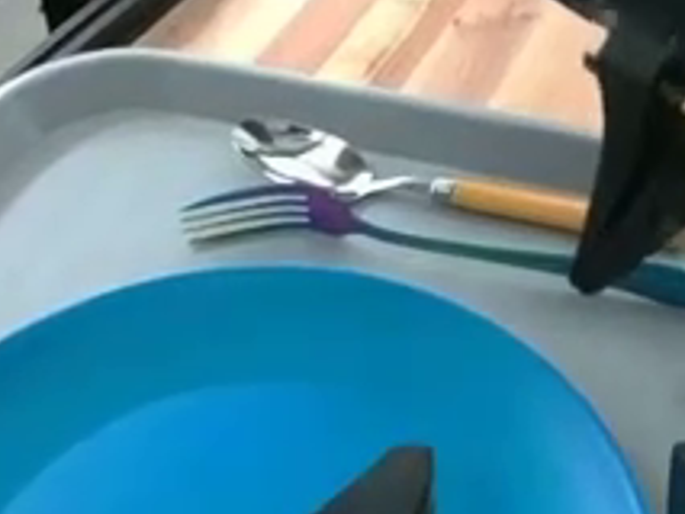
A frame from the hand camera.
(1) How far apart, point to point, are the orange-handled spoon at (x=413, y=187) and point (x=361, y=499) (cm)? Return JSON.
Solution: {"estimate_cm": 36.3}
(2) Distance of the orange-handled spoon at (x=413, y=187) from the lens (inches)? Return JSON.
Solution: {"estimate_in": 17.6}
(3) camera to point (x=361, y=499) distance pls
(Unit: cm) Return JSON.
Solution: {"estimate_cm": 9.0}
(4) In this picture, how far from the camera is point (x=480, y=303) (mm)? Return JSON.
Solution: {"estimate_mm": 407}
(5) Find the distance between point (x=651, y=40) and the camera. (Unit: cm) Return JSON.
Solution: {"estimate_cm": 32.4}
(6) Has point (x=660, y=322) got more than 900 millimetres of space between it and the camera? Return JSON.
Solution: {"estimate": false}
